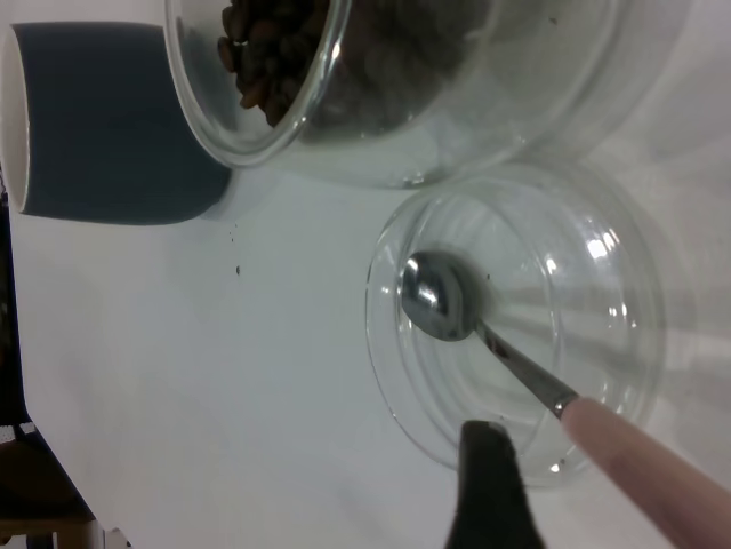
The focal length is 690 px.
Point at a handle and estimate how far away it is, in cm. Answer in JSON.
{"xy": [681, 500], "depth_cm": 11.1}
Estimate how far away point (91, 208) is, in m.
0.306
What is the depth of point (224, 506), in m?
0.383
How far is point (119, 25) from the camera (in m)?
0.310
